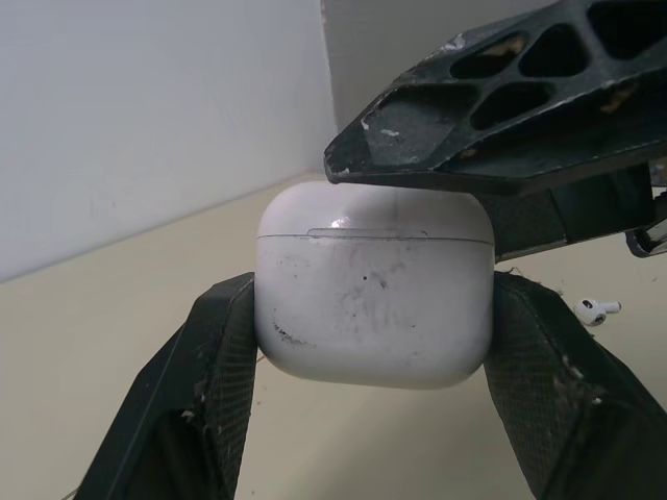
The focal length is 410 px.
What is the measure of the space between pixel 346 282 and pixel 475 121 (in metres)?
0.037

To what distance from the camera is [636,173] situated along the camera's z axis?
0.331ft

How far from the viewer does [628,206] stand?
103mm

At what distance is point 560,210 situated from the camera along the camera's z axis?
10.7cm

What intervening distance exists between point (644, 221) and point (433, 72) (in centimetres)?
7.7

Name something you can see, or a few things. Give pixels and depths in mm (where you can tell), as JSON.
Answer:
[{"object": "earbud case", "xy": [374, 281], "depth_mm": 80}, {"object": "pale matte table", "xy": [93, 333]}, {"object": "white earbud", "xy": [597, 307], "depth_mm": 276}]

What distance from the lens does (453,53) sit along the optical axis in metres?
0.066

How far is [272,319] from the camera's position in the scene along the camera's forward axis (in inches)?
3.30

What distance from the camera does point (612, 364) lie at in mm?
62

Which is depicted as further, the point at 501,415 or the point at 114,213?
the point at 114,213

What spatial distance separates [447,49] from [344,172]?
27 mm

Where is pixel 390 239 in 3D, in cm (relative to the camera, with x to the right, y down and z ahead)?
(1.1, -0.3, 8.1)

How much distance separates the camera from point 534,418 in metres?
0.069

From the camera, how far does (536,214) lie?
10.8 centimetres

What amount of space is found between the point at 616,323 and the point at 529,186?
0.856 ft

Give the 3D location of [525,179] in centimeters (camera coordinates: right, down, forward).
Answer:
(2.8, -1.1, 6.0)

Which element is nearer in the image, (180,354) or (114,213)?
(180,354)

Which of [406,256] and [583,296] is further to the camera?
[583,296]
